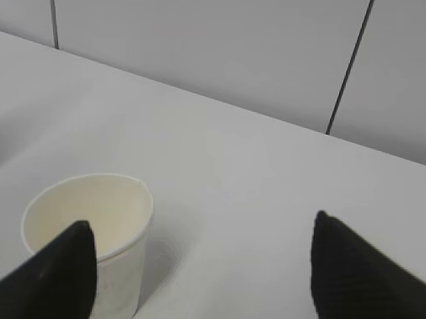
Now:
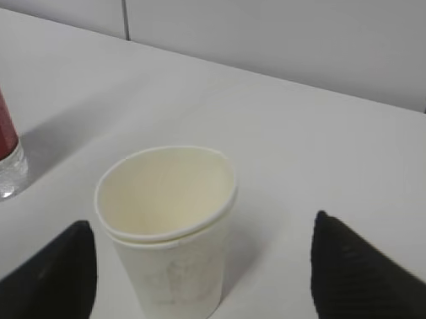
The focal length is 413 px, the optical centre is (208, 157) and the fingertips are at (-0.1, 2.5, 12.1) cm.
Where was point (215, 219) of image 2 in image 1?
[134, 242]
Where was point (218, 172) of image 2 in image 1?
[137, 198]
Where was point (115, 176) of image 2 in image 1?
[42, 203]
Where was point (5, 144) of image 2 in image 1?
out of view
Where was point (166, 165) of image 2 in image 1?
[90, 191]
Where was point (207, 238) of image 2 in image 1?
[126, 259]
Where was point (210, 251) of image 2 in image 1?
[128, 269]
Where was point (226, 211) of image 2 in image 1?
[143, 235]
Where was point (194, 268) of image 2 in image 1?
[113, 285]
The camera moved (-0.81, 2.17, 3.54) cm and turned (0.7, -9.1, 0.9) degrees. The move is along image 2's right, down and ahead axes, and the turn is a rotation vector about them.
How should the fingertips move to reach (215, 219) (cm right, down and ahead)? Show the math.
Same point in image 1: (134, 242)
Lens distortion: small
With the camera's turn undone = (134, 242) rotated by (-0.7, 9.1, -0.9) degrees = (202, 247)
Shift in y = 247 - 219 = 28 px
Pixels from centre = 247 - 157 = 90 px
Depth = (focal length * move down - pixels from centre * move ahead) / shift = (413 * 2.17 - 90 * 3.54) / 28 = (896.21 - 318.6) / 28 = 577.61 / 28 = 20.6 cm
Right of the camera = (x - centre x) * depth / focal length = (215 - 208) * 20.6 / 413 = 0.3 cm
Down from the camera = (y - centre y) * depth / focal length = (219 - 157) * 20.6 / 413 = 3.1 cm
From the fingertips = (right, down, depth) - fingertips = (0.3, 3.1, 20.6) - (-0.1, 2.5, 12.1) = (0.4, 0.6, 8.5) cm
Would closing now pinch that exact spot? no
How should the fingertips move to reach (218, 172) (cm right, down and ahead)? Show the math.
Same point in image 1: (137, 198)
Lens distortion: small
With the camera's turn undone = (137, 198) rotated by (-0.7, 9.1, -0.9) degrees = (204, 203)
Shift in y = 203 - 172 = 31 px
Pixels from centre = 203 - 157 = 46 px
Depth = (focal length * move down - pixels from centre * move ahead) / shift = (413 * 2.17 - 46 * 3.54) / 31 = (896.21 - 162.84) / 31 = 733.37 / 31 = 23.7 cm
Right of the camera = (x - centre x) * depth / focal length = (218 - 208) * 23.7 / 413 = 0.6 cm
Down from the camera = (y - centre y) * depth / focal length = (172 - 157) * 23.7 / 413 = 0.9 cm
From the fingertips = (right, down, depth) - fingertips = (0.6, 0.9, 23.7) - (-0.1, 2.5, 12.1) = (0.7, -1.6, 11.6) cm
Would closing now pinch that exact spot? no
